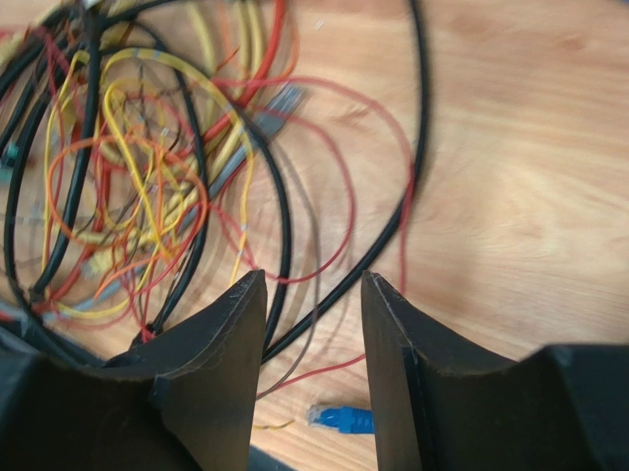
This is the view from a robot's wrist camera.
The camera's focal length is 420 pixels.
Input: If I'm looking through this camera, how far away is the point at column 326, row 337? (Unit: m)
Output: About 0.239 m.
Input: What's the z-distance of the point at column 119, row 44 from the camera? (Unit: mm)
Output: About 287 mm.
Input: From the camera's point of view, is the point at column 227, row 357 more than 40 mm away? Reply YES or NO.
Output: YES.
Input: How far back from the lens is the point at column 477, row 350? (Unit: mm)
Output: About 80 mm.
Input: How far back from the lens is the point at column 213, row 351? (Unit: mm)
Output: About 80 mm.
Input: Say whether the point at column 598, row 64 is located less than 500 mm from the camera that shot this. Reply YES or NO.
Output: YES.
